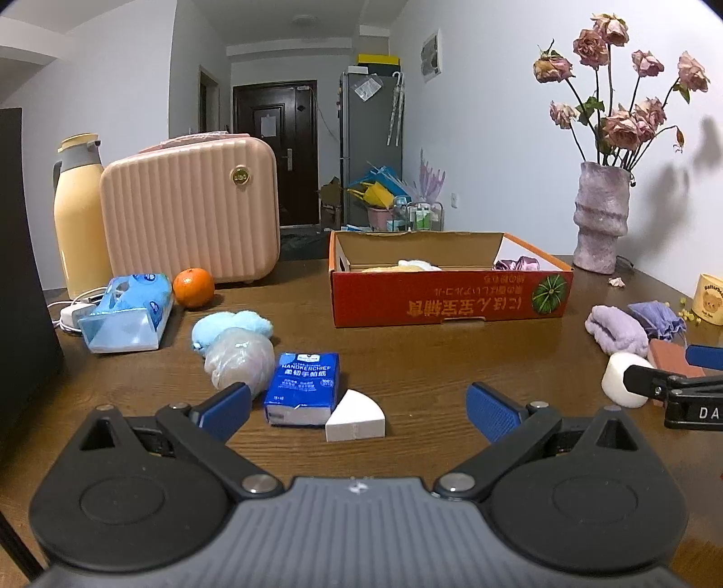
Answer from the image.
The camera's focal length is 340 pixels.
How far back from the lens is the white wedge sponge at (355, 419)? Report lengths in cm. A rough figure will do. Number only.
23

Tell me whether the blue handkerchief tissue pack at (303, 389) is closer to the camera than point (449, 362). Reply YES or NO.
YES

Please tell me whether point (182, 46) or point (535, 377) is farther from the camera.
point (182, 46)

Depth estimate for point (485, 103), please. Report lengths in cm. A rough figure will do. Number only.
136

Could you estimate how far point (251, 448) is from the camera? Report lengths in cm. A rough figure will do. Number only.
22

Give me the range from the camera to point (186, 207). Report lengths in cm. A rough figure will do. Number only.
45

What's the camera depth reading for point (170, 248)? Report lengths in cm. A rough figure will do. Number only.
47

